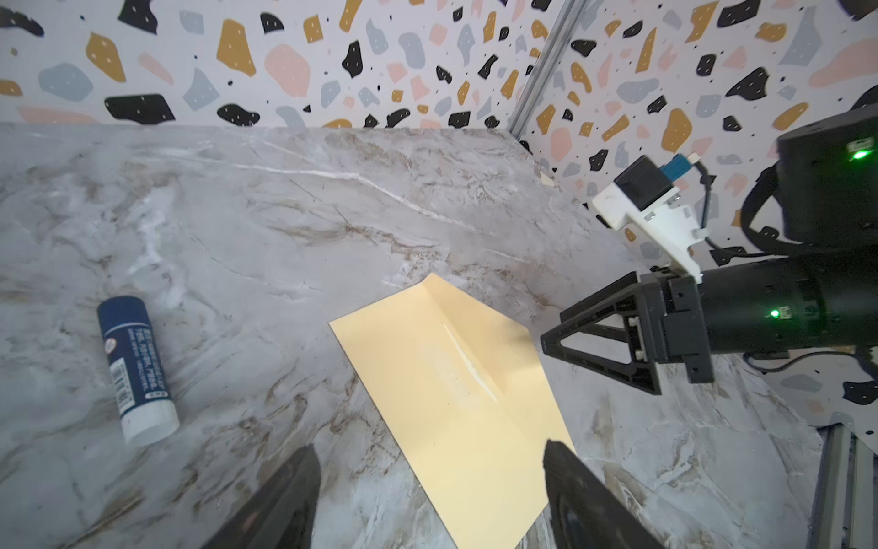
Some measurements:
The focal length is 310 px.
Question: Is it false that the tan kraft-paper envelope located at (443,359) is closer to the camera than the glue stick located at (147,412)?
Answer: yes

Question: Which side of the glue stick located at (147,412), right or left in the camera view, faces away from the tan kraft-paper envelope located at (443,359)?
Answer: left

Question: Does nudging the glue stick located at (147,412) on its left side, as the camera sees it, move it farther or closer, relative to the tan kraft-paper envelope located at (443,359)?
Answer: closer

